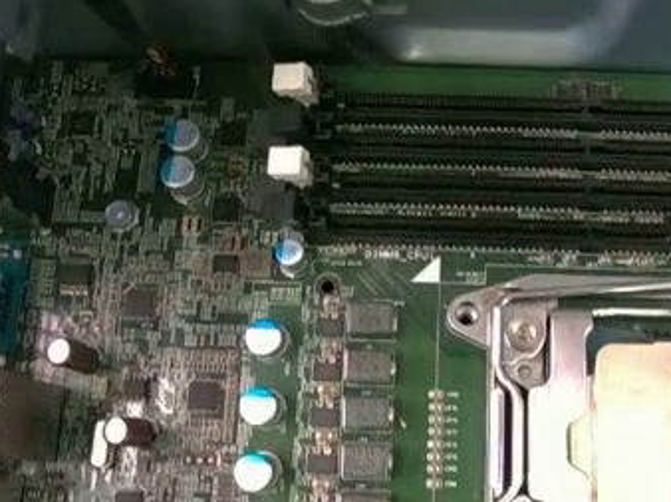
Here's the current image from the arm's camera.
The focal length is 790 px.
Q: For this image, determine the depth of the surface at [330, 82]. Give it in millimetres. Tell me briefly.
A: Looking through the camera, the surface at [330, 82] is about 193 millimetres away.
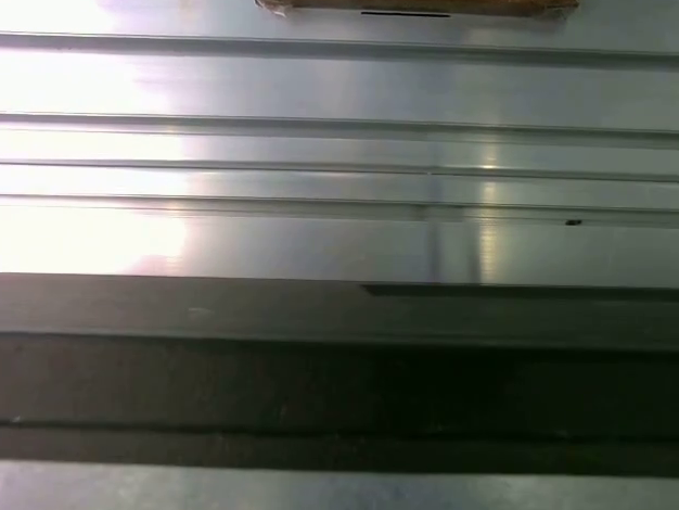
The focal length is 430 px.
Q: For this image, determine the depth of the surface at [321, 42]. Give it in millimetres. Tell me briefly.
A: Looking through the camera, the surface at [321, 42] is about 214 millimetres away.
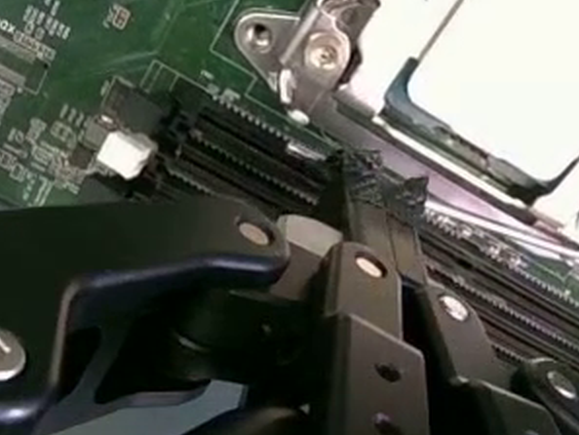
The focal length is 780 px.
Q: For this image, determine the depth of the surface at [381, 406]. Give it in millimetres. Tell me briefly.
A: Looking through the camera, the surface at [381, 406] is about 84 millimetres away.
